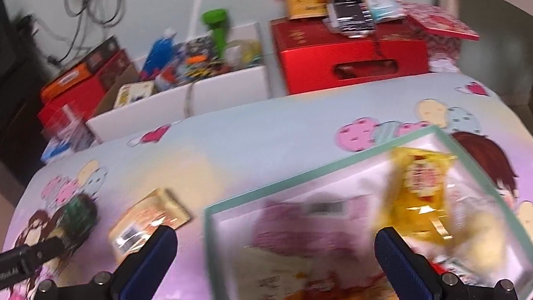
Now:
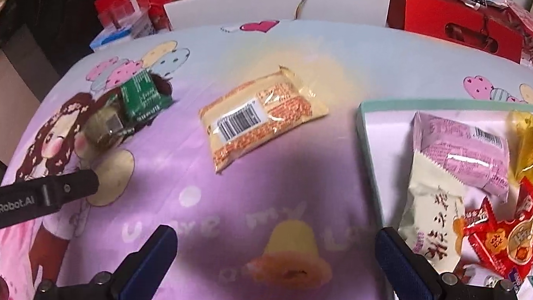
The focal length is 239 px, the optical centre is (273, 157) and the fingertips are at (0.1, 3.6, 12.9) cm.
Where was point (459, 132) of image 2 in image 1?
[289, 215]
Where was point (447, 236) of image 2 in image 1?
out of view
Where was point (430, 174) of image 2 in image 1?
[258, 261]
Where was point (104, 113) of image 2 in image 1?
[57, 232]
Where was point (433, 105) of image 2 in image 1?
[279, 187]
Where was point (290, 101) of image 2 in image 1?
[157, 219]
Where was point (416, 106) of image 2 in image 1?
[264, 193]
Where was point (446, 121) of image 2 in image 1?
[278, 206]
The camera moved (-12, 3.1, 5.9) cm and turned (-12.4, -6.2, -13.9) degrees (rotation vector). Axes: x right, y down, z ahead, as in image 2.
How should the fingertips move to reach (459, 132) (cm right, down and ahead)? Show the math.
Match in image 1: (289, 215)
Lens distortion: too large to triangulate
Estimated depth ≈ 14.6 cm
Right of the camera ≈ 14.8 cm
Down from the camera ≈ -2.0 cm
From the fingertips = (right, down, depth) − fingertips = (14.8, -2.0, 14.6) − (0.1, 3.6, 12.9) = (14.7, -5.6, 1.7) cm
Between the fingers? no
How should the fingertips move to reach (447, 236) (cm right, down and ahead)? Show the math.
Match in image 1: out of view, so can't triangulate
Estimated depth ≈ 12.0 cm
Right of the camera ≈ 11.4 cm
Down from the camera ≈ 5.2 cm
From the fingertips = (right, down, depth) − fingertips = (11.4, 5.2, 12.0) − (0.1, 3.6, 12.9) = (11.3, 1.6, -0.9) cm
Between the fingers? no
